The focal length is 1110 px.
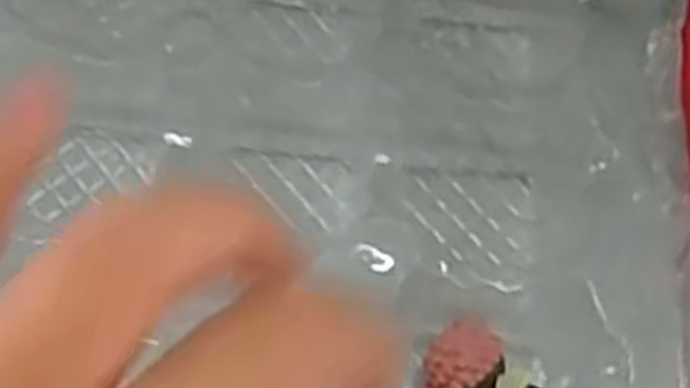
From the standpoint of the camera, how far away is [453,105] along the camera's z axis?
311 mm

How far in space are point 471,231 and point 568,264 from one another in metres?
0.026

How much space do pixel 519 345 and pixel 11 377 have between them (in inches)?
6.87

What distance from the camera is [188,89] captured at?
29.7cm

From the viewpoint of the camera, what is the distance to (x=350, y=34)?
31.8cm

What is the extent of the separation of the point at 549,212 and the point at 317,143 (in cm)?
6.5

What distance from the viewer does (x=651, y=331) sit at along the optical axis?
280mm

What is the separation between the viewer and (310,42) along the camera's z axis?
0.316 metres

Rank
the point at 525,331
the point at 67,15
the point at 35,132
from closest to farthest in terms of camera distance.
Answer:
the point at 35,132 < the point at 525,331 < the point at 67,15

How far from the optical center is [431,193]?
29.7 centimetres

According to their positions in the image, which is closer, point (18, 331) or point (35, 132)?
point (18, 331)

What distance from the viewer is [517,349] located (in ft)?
0.910

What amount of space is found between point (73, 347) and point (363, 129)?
0.607 ft

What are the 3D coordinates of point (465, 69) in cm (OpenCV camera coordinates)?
(3.4, -3.5, 31.6)

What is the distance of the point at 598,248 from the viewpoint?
0.951 ft

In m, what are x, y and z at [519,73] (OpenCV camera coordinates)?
(0.049, -0.034, 0.317)

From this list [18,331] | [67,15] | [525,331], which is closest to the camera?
[18,331]

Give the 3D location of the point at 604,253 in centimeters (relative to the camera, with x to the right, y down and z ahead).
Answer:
(6.7, 1.5, 28.9)

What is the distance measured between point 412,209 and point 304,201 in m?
0.029

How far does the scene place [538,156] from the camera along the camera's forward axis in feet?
0.998

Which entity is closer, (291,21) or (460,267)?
(460,267)

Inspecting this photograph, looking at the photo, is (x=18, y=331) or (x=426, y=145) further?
(x=426, y=145)

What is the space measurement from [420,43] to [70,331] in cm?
20.7
